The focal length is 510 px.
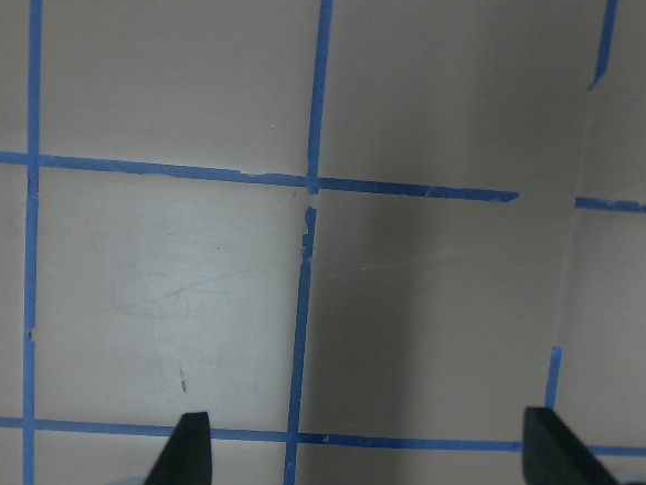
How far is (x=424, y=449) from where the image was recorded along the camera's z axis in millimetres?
487

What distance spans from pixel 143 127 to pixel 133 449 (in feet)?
0.959

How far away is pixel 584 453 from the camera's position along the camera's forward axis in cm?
11.8

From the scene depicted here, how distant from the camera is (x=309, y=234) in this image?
45.3cm

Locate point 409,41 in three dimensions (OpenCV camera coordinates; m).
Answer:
(0.073, -0.170, 0.432)

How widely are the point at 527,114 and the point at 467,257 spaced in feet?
0.445

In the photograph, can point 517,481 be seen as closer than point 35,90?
No

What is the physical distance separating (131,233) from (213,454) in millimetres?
218

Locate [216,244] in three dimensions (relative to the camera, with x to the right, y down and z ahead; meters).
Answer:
(-0.093, 0.002, 0.451)

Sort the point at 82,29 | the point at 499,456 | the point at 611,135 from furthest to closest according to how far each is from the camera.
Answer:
the point at 499,456, the point at 611,135, the point at 82,29

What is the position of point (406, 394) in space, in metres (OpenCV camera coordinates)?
(0.078, 0.142, 0.478)

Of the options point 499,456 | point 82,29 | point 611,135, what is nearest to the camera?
point 82,29

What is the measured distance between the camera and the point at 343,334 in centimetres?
46.7

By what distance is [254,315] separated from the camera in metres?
0.462

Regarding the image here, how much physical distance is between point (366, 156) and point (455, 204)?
91 mm

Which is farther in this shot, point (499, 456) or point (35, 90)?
point (499, 456)

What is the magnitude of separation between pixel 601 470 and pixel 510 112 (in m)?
0.384

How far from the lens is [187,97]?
43.1 cm

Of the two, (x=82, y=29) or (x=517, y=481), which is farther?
(x=517, y=481)

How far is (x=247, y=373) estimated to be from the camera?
469mm

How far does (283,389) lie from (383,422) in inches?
3.92

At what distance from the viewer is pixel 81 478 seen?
478mm

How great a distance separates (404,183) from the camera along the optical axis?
450mm
